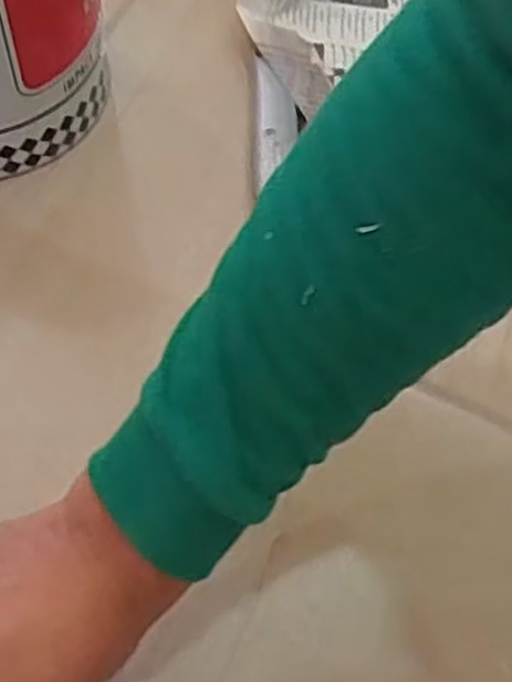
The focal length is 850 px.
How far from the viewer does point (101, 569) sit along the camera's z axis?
12.75 inches

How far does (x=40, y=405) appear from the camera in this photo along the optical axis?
45.4 centimetres

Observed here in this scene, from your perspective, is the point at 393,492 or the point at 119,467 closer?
the point at 119,467

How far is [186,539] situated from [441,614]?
6.74 inches

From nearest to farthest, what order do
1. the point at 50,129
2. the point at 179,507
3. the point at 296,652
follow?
1. the point at 179,507
2. the point at 296,652
3. the point at 50,129

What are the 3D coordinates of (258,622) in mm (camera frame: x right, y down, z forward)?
(0, 136, 416)

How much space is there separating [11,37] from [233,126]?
167 mm

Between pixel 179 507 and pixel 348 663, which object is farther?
pixel 348 663

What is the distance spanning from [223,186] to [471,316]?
10.19 inches

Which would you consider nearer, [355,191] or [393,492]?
[355,191]

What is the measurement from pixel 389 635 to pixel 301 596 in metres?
0.046

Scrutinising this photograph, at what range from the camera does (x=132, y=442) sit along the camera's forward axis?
0.325m

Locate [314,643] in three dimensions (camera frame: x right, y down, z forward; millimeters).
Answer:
(27, 146, 418)

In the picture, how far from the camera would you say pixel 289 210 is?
0.294 metres

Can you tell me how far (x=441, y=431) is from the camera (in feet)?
1.536

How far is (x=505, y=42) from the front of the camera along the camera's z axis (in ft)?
0.826

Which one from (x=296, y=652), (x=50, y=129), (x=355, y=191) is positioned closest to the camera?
(x=355, y=191)

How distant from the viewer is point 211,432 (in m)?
0.304

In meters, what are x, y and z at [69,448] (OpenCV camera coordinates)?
(-0.098, 0.056, 0.442)

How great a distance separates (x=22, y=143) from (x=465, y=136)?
318mm

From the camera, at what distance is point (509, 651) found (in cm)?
42.4

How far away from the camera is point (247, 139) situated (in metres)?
0.550

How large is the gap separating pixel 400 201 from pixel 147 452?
0.424ft
